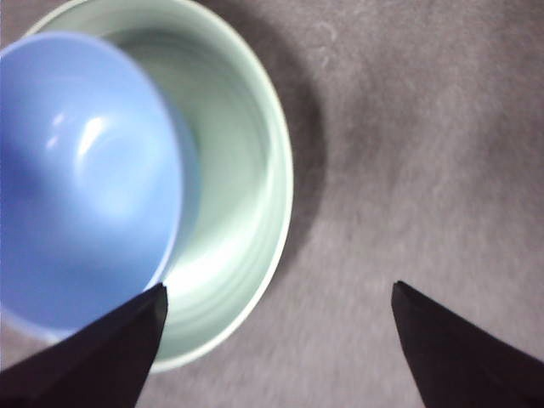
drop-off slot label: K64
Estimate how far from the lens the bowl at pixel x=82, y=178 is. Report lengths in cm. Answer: 23.9
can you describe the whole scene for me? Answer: a blue cup or bowl sits inside a pale green bowl on the left side, resting on a mottled grey-brown surface. two dark gripper fingers poke in from the bottom edge, and the right side of the surface is empty.
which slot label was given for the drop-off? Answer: K64
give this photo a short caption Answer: a gripper hovers near a blue cup or bowl nested in a pale green bowl.
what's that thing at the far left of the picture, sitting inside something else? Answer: it's a shiny blue cup or bowl.
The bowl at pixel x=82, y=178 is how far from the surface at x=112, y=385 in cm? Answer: 17.9
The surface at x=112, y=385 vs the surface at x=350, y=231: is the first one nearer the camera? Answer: Yes
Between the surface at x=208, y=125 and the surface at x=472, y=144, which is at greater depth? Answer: surface at x=208, y=125
